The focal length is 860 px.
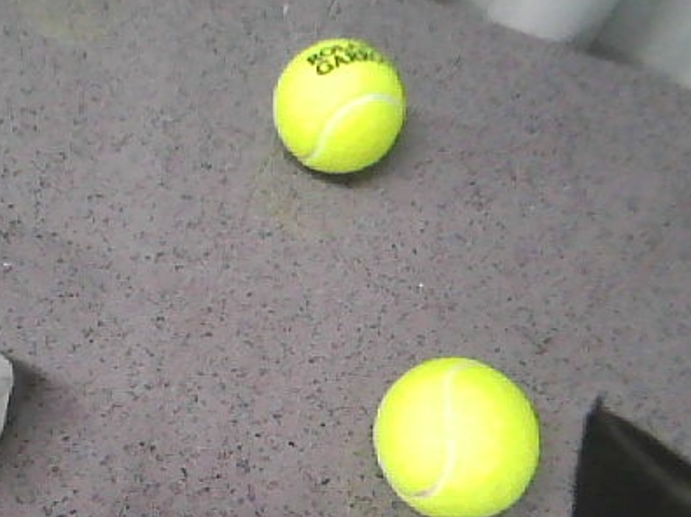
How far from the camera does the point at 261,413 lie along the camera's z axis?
0.39 m

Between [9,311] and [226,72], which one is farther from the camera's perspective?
[226,72]

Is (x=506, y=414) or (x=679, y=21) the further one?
(x=679, y=21)

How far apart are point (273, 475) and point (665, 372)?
0.21m

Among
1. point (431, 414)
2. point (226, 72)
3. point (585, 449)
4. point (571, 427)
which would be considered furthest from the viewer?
point (226, 72)

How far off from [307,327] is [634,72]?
0.30 m

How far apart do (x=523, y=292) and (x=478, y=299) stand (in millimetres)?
26

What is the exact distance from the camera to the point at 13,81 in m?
0.46

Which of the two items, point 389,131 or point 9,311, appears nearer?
point 9,311

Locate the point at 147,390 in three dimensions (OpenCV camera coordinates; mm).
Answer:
(-89, 59, 381)

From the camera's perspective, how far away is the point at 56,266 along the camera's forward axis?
40.2 centimetres

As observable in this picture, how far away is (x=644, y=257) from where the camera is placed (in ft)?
1.62

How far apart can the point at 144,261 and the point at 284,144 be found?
99 millimetres

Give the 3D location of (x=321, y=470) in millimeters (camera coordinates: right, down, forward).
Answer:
(-11, 94, 382)

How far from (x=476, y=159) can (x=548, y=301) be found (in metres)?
0.09

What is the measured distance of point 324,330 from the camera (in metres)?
0.42

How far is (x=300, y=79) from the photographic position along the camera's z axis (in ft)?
1.41

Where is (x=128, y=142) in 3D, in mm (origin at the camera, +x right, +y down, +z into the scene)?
(-116, -62, 452)

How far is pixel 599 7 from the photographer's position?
56.3 centimetres

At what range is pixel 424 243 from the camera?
462 mm

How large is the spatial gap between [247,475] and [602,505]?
28.1 centimetres

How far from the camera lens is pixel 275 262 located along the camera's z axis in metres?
0.43

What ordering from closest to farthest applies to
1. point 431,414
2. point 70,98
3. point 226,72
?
point 431,414 < point 70,98 < point 226,72
